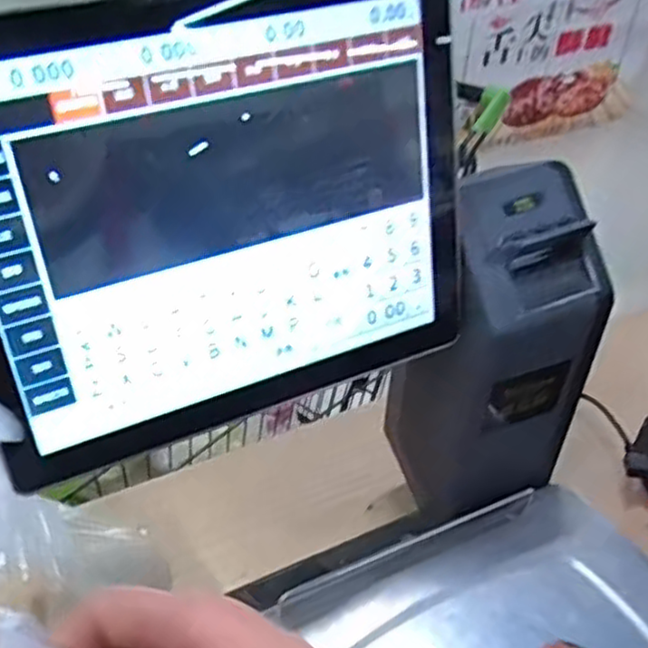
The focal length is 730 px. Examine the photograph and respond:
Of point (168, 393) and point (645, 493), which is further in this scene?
point (645, 493)

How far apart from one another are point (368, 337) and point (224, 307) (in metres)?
0.122

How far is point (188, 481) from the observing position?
2.822ft

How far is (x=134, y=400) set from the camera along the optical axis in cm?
46.9

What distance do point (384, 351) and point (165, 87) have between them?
9.96 inches

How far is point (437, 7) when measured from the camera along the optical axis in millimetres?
500

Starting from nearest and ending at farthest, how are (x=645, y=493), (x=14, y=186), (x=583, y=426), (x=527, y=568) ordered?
(x=14, y=186)
(x=527, y=568)
(x=645, y=493)
(x=583, y=426)

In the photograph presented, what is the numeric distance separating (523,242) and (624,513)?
1.413 feet

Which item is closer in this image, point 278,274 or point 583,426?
point 278,274

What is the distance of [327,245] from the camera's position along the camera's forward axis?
510mm

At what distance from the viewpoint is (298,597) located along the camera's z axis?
1.931 feet

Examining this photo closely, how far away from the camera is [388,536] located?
0.726 meters

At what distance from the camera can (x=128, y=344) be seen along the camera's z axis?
1.496 feet

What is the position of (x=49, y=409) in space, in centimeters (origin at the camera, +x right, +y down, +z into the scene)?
(-17.2, 5.3, 44.1)

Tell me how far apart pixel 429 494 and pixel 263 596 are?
195mm

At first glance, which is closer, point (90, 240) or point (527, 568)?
point (527, 568)

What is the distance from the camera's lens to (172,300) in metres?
0.460

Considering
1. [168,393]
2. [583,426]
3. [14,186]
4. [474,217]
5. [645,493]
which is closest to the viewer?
[14,186]

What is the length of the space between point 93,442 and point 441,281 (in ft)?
0.933

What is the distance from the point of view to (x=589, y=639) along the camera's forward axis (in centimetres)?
59.2

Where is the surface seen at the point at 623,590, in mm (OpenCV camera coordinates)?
(250, 224, 622)

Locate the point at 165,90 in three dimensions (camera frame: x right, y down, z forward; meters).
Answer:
(-0.092, -0.135, 0.422)

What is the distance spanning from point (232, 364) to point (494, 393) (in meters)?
0.247
